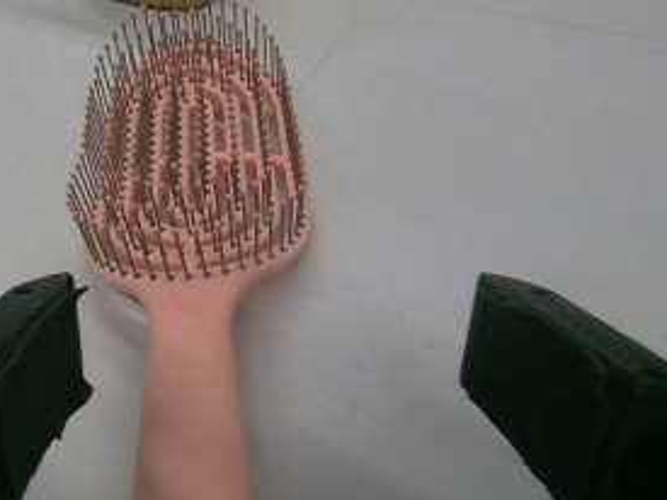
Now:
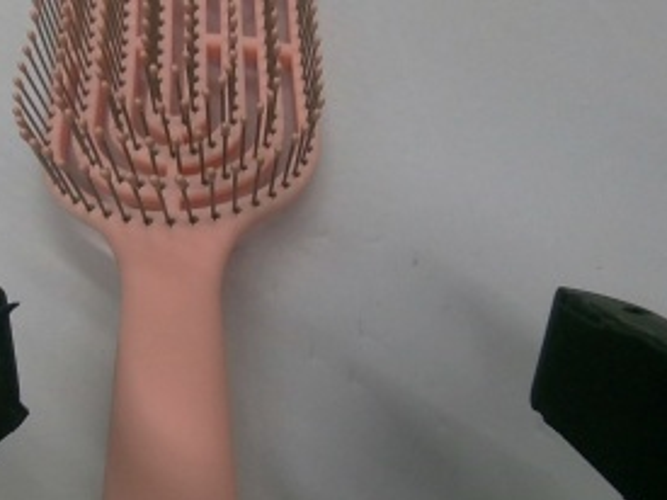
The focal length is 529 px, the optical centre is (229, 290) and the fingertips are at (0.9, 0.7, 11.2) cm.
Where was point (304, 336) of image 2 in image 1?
[308, 375]
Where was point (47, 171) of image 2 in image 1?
[89, 248]
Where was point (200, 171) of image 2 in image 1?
[212, 243]
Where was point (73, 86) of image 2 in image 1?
[113, 187]
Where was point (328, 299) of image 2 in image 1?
[328, 345]
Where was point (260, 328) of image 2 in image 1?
[270, 372]
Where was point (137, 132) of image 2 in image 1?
[162, 220]
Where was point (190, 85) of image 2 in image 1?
[203, 187]
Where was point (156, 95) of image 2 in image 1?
[176, 195]
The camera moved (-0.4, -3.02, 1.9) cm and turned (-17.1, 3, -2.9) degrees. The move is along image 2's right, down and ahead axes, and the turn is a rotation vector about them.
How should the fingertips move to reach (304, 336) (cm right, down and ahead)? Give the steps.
Same point in image 1: (308, 375)
Lens distortion: small
With the camera's turn undone = (308, 375) rotated by (17.1, -3, 2.9) degrees = (279, 219)
Disparity in y = 219 − 336 = -117 px
Pixels from centre = 219 − 290 = -71 px
Depth = (focal length × move down − pixels from centre × move ahead) ÷ disparity = (529 × (-3.02) − (-71) × 1.9) ÷ (-117) = (-1597.58 − (-134.9)) ÷ (-117) = -1462.68 ÷ (-117) = 12.5 cm
Right of the camera = (x − centre x) × depth ÷ focal length = (304 − 229) × 12.5 ÷ 529 = 1.8 cm
Down from the camera = (y − centre y) × depth ÷ focal length = (336 − 290) × 12.5 ÷ 529 = 1.1 cm
From the fingertips = (right, down, depth) − fingertips = (1.8, 1.1, 12.5) − (0.9, 0.7, 11.2) = (0.9, 0.4, 1.3) cm
If I closed now, would that point be between the fingertips? maybe
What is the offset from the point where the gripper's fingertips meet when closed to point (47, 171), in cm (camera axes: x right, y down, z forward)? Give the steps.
Same point in image 1: (89, 248)
Lens distortion: small
With the camera's turn undone = (89, 248) rotated by (17.1, -3, 2.9) degrees = (54, 69)
Disparity in y = 69 − 171 = -102 px
Pixels from centre = 69 − 290 = -221 px
Depth = (focal length × move down − pixels from centre × move ahead) ÷ disparity = (529 × (-3.02) − (-221) × 1.9) ÷ (-102) = (-1597.58 − (-419.9)) ÷ (-102) = -1177.68 ÷ (-102) = 11.5 cm
Right of the camera = (x − centre x) × depth ÷ focal length = (47 − 229) × 11.5 ÷ 529 = -4.0 cm
Down from the camera = (y − centre y) × depth ÷ focal length = (171 − 290) × 11.5 ÷ 529 = -2.6 cm
From the fingertips = (right, down, depth) − fingertips = (-4.0, -2.6, 11.5) − (0.9, 0.7, 11.2) = (-4.9, -3.3, 0.3) cm
If I closed now, would that point be between the fingertips? no
